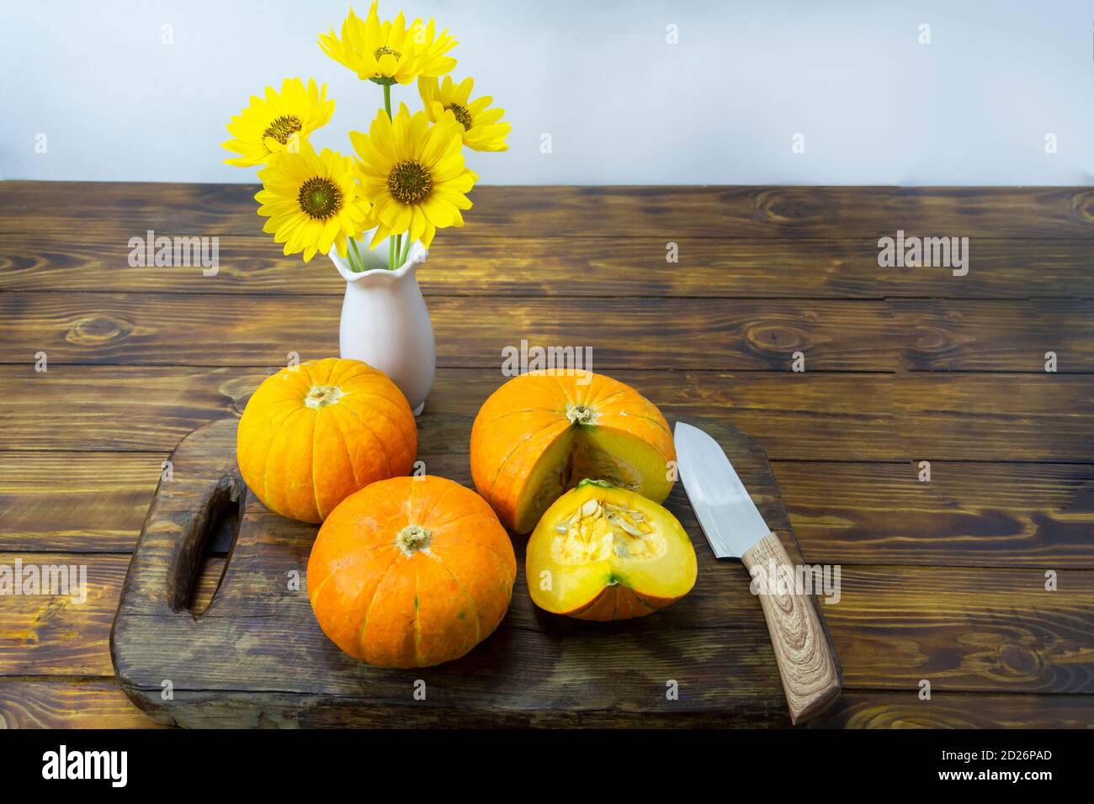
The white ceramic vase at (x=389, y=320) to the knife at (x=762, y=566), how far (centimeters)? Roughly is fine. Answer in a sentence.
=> It's about 31 cm.
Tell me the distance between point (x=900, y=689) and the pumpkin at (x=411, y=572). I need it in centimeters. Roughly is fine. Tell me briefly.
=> Roughly 36 cm in a straight line.
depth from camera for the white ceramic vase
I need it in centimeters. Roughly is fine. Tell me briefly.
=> Close to 104 cm.
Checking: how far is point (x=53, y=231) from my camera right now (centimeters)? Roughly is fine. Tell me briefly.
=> 142 cm or so.
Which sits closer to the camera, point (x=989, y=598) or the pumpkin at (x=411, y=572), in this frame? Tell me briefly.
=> the pumpkin at (x=411, y=572)
